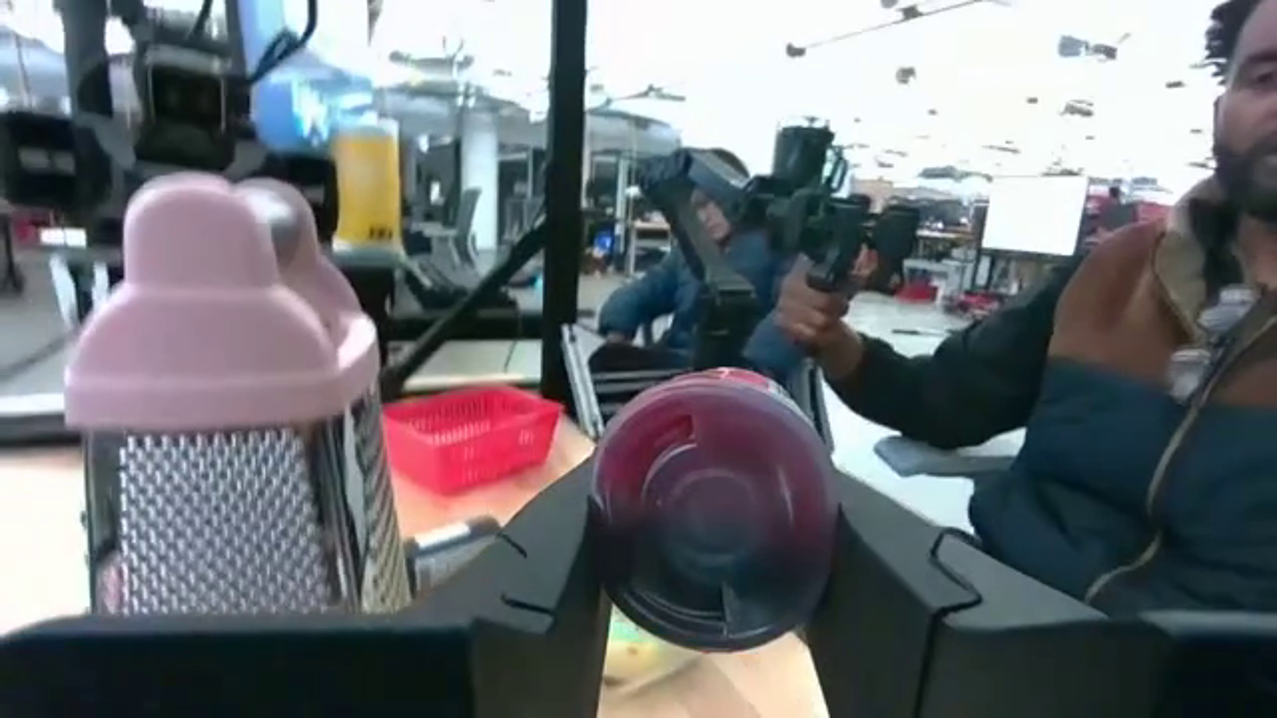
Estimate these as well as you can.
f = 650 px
Q1. need width of the red-labelled bottle
A1. 3.2 cm.

